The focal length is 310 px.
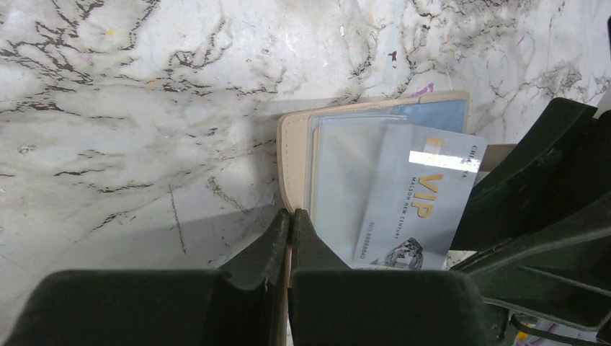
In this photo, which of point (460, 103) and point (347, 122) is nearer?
point (347, 122)

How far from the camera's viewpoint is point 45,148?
10.0cm

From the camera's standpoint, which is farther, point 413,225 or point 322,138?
point 413,225

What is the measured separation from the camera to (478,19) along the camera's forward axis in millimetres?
208

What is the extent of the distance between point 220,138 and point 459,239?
153mm

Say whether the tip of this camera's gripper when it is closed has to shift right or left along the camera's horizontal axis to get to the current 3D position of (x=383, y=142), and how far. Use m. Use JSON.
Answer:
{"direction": "right", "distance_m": 0.046}

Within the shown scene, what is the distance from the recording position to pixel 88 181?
0.109m

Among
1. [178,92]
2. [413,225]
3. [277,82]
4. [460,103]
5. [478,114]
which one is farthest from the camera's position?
[478,114]

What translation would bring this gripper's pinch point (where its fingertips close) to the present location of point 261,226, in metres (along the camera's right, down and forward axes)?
(-0.016, 0.006, 0.004)

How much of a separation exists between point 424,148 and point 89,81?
0.486 ft

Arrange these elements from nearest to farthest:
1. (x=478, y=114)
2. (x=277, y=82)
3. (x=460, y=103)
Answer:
(x=277, y=82) < (x=460, y=103) < (x=478, y=114)

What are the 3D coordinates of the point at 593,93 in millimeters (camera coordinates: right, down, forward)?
(333, -97, 361)

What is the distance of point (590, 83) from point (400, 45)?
1.043 ft

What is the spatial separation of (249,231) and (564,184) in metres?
0.179

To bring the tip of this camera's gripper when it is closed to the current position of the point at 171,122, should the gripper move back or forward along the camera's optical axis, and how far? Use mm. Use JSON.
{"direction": "back", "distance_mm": 30}

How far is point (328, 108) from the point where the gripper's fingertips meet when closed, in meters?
0.055

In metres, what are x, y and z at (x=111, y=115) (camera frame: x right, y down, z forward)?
(-0.069, -0.021, 0.108)

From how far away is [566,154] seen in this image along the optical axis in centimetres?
17.6

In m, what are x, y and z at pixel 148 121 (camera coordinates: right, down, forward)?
(-0.059, -0.020, 0.115)

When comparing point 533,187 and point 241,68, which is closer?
point 241,68

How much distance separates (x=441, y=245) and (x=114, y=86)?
0.596 ft

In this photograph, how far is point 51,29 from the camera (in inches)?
3.71

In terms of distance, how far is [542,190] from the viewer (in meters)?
0.185

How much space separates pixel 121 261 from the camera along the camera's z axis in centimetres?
12.1

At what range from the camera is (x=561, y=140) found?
17.1 cm

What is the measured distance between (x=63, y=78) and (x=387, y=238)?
162mm

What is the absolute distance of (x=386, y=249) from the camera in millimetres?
182
